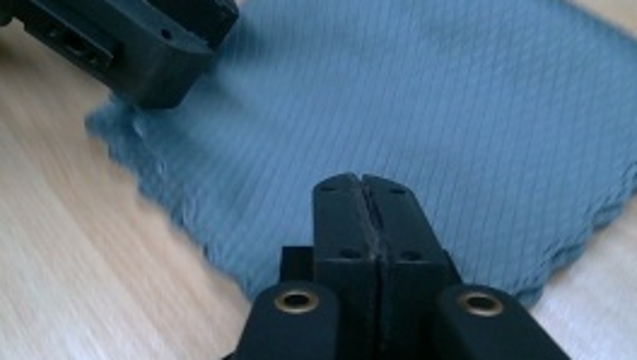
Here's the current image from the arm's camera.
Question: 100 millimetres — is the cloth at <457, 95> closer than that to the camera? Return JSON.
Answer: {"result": false}

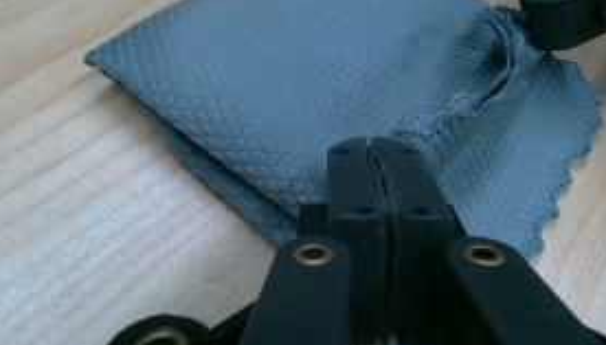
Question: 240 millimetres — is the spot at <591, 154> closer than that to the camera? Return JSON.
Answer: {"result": true}

